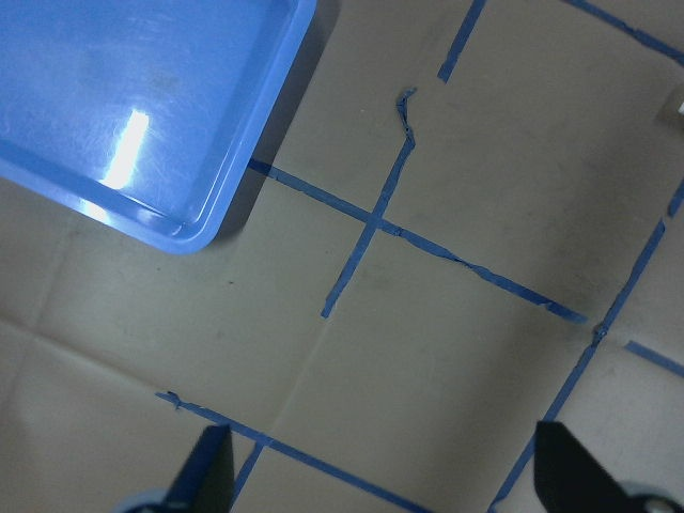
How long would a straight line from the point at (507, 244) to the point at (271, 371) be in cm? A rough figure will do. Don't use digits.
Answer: twenty-five centimetres
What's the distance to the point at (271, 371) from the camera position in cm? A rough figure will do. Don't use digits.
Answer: forty-eight centimetres
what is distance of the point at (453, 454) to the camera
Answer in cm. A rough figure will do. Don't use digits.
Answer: forty-nine centimetres
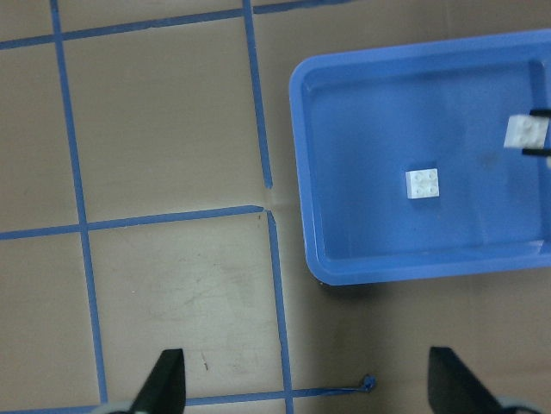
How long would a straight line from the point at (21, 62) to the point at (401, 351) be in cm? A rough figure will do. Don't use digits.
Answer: sixty centimetres
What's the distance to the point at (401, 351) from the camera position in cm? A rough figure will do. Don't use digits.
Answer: fifty centimetres
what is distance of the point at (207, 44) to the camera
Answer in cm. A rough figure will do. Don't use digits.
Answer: forty-nine centimetres
